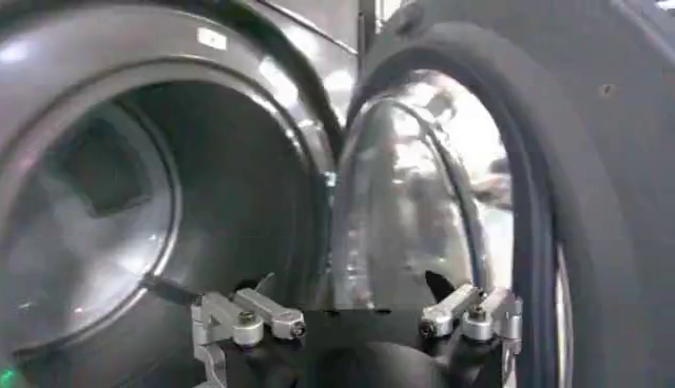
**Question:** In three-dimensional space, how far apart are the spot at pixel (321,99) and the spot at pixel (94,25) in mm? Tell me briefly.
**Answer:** About 318 mm, straight-line.

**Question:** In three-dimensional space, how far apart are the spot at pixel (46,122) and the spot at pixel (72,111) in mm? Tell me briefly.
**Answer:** About 22 mm, straight-line.

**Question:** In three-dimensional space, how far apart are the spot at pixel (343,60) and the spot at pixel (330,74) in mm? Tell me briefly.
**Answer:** About 55 mm, straight-line.

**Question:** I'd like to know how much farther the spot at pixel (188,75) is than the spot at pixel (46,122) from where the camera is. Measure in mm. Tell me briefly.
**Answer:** About 108 mm.

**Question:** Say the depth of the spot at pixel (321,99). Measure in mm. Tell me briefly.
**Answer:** 554 mm from the camera.

